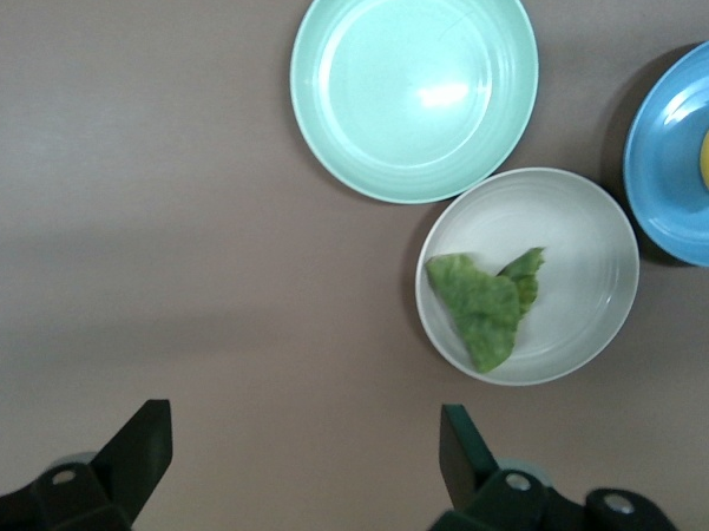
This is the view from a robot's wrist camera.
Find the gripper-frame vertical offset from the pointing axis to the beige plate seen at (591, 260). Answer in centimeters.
The up/down offset of the beige plate seen at (591, 260) from the tool axis, in the gripper's frame, is 3 centimeters up.
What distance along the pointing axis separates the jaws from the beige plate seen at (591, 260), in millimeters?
The beige plate seen at (591, 260) is 254 millimeters ahead.
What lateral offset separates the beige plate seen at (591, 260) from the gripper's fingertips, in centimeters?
I'd say 24 centimeters right.
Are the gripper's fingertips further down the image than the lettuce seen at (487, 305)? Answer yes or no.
Yes.
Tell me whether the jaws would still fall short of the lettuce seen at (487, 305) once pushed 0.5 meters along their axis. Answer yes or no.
no
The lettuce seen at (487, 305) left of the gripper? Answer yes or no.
no
